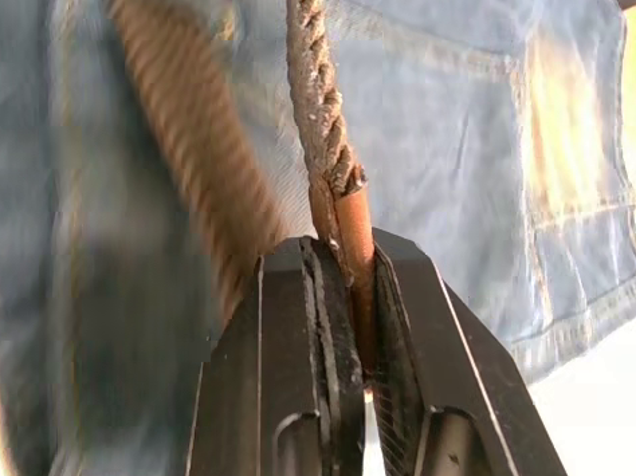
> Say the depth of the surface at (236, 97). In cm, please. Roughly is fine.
15
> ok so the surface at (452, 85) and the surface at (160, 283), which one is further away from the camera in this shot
surface at (452, 85)
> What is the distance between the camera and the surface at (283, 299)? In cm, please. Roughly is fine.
7
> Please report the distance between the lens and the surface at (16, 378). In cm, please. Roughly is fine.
10
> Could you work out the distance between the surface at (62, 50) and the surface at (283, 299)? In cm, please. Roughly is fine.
9
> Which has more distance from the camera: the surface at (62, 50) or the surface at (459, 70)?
surface at (459, 70)
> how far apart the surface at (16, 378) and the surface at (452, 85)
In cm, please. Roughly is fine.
22
